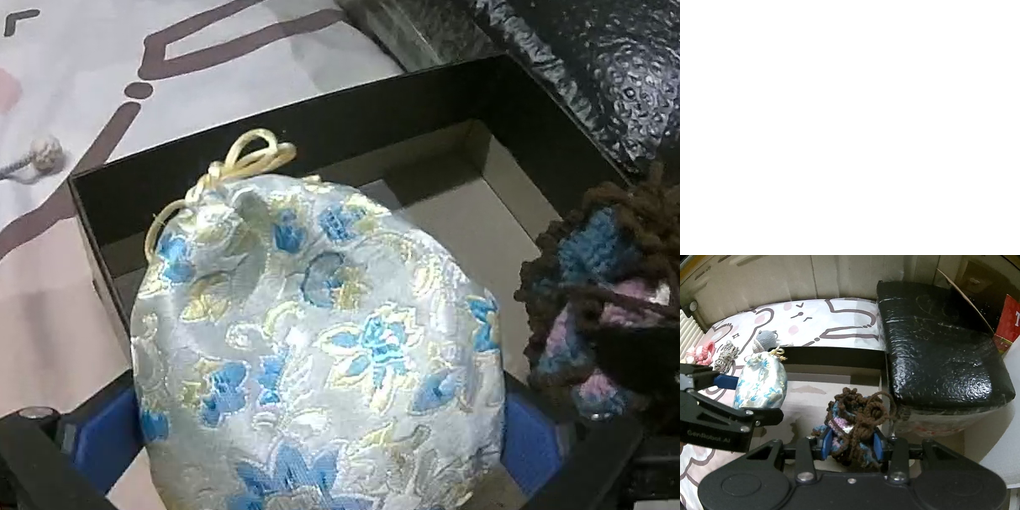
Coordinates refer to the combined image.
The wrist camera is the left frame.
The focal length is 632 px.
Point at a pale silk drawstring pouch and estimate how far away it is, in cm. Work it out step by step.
Pixel: (319, 362)
Edges: (130, 341), (498, 341)
Span in pixels = 498 - 130 = 368 px
Actual span ≈ 7.7 cm
Distance from the camera = focal length * actual span / span in pixels = 632 * 7.7 / 368 = 13.2 cm
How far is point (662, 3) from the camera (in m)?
0.293
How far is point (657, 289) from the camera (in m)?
0.180
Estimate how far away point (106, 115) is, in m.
0.293
